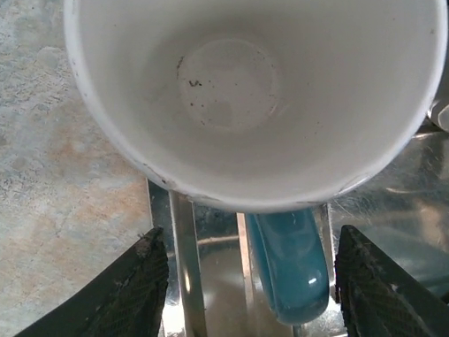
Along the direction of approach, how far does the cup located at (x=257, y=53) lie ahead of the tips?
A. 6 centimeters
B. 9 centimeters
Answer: B.
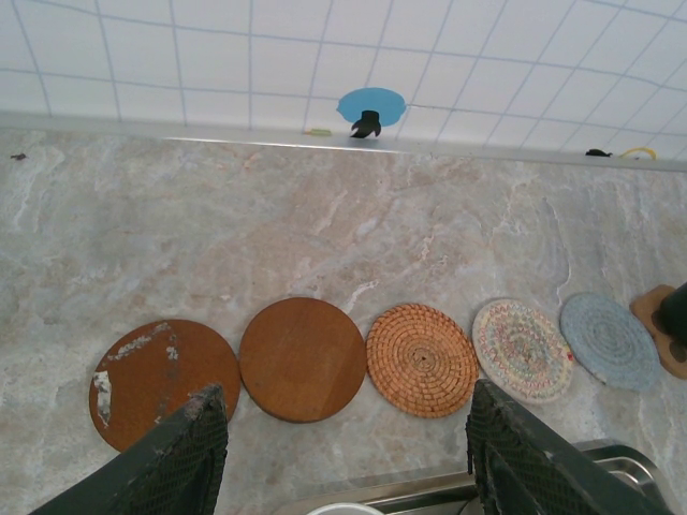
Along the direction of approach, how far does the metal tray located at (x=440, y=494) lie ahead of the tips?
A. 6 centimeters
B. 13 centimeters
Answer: B.
